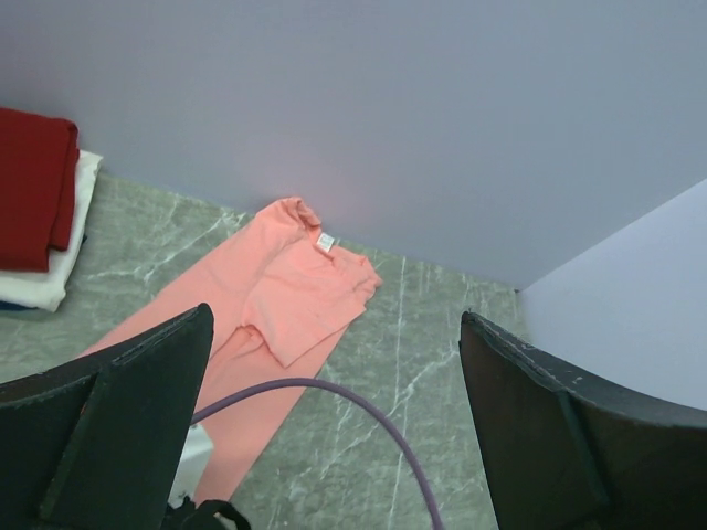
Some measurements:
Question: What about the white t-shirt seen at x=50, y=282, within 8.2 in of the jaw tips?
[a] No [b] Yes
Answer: a

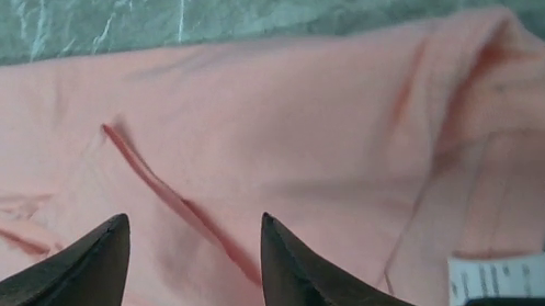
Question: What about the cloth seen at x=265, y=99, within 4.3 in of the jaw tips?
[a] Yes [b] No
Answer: a

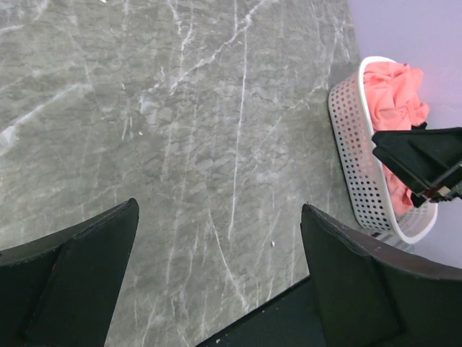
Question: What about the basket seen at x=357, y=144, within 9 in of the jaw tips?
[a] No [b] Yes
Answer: a

